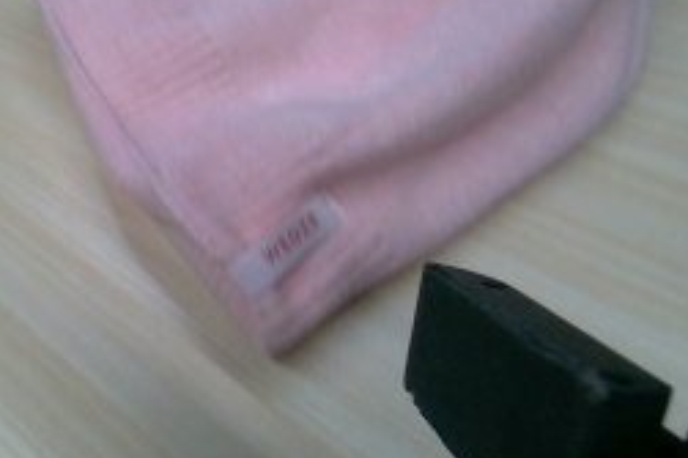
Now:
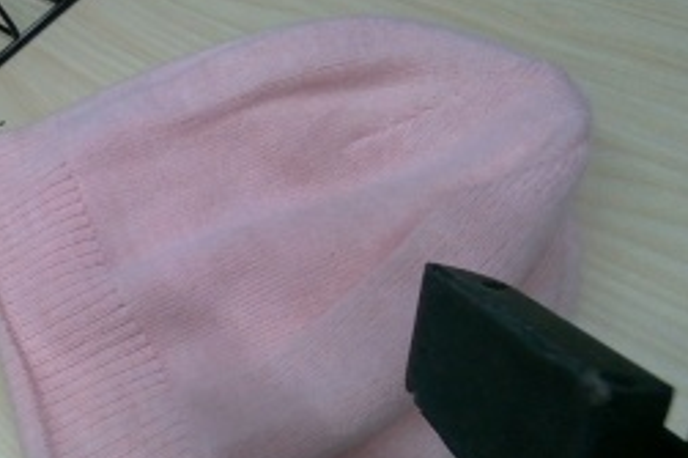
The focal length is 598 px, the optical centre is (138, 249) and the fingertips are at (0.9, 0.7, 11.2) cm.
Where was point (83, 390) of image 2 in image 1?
[172, 122]
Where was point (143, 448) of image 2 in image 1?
[248, 141]
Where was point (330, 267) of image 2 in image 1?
out of view
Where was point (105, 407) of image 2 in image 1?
[197, 128]
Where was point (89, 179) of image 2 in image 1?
out of view
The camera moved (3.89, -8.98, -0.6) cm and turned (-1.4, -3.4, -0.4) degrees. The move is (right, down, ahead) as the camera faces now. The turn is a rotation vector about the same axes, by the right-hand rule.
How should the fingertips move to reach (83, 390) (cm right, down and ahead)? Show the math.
In image 1: (172, 122)
Lens distortion: small
Without the rotation = (172, 122) rotated by (1.4, 3.4, 0.4) degrees = (209, 106)
Shift in y = 106 - 390 = -284 px
Pixels from centre = 106 - 249 = -143 px
Depth = (focal length * move down - pixels from centre * move ahead) / shift = (598 * (-8.98) - (-143) * (-0.6)) / (-284) = (-5370.04 - 85.8) / (-284) = -5455.84 / (-284) = 19.2 cm
Right of the camera = (x - centre x) * depth / focal length = (83 - 138) * 19.2 / 598 = -1.8 cm
Down from the camera = (y - centre y) * depth / focal length = (390 - 249) * 19.2 / 598 = 4.5 cm
Offset = (right, down, depth) - fingertips = (-1.8, 4.5, 19.2) - (0.9, 0.7, 11.2) = (-2.7, 3.8, 8.0) cm
Is that point where the fingertips would close? no
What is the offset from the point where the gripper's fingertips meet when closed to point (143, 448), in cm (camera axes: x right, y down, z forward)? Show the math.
In image 1: (248, 141)
Lens distortion: small
Without the rotation = (248, 141) rotated by (1.4, 3.4, 0.4) degrees = (287, 125)
Shift in y = 125 - 448 = -323 px
Pixels from centre = 125 - 249 = -124 px
Depth = (focal length * move down - pixels from centre * move ahead) / shift = (598 * (-8.98) - (-124) * (-0.6)) / (-323) = (-5370.04 - 74.4) / (-323) = -5444.44 / (-323) = 16.9 cm
Right of the camera = (x - centre x) * depth / focal length = (143 - 138) * 16.9 / 598 = 0.1 cm
Down from the camera = (y - centre y) * depth / focal length = (448 - 249) * 16.9 / 598 = 5.6 cm
Offset = (right, down, depth) - fingertips = (0.1, 5.6, 16.9) - (0.9, 0.7, 11.2) = (-0.8, 4.9, 5.7) cm
Is that point where the fingertips would close? no
